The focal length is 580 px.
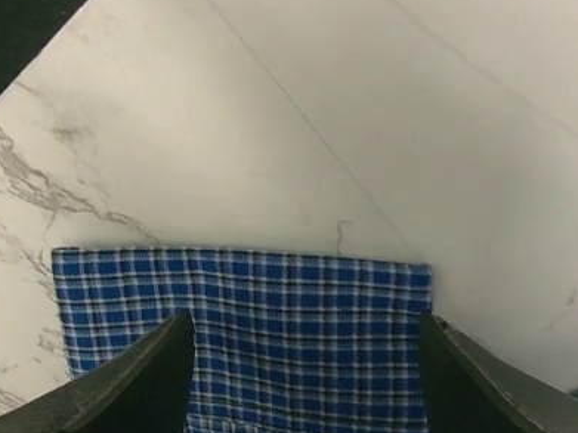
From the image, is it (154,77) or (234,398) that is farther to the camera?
(234,398)

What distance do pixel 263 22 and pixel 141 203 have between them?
0.193 ft

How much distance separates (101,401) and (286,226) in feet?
0.232

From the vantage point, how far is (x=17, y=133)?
15.0cm

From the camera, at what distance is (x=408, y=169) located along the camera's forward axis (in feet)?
0.438

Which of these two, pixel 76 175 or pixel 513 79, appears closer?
pixel 513 79

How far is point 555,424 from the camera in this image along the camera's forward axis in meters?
0.076

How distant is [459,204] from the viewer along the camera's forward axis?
0.135 meters

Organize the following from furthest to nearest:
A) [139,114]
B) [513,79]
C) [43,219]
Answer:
[43,219]
[139,114]
[513,79]

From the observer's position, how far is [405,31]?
0.117 meters

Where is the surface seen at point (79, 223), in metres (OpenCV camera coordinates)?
(-0.058, 0.002, 0.162)

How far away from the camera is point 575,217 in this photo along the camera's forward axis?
0.430 ft

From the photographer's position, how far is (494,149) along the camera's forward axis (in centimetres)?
12.6

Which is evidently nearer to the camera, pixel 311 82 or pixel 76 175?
pixel 311 82

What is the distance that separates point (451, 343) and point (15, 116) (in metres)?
0.118

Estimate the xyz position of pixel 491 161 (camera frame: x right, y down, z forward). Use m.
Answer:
(0.045, -0.012, 0.128)

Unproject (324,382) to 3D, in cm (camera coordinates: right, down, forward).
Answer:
(1.0, 4.7, 16.1)

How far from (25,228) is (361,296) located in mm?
97

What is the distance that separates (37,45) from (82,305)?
0.234ft

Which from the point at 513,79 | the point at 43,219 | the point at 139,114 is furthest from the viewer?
the point at 43,219

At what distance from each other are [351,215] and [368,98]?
0.030m

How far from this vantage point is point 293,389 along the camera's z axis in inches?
6.45

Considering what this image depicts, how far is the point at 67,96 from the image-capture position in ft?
0.464
